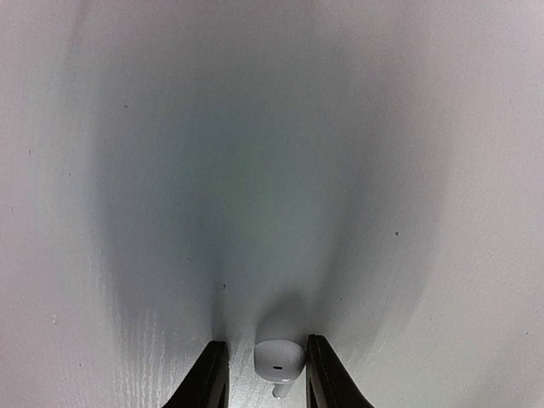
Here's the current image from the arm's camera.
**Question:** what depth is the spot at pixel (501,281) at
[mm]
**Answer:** 94 mm.

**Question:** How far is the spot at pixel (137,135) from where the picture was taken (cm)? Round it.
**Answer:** 7 cm.

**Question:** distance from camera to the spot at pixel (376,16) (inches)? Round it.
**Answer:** 3 in.

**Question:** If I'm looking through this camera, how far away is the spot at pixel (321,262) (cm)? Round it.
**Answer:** 9 cm.

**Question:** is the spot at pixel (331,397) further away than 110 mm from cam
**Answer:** No.

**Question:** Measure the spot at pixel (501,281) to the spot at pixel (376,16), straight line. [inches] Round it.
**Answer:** 4 in.

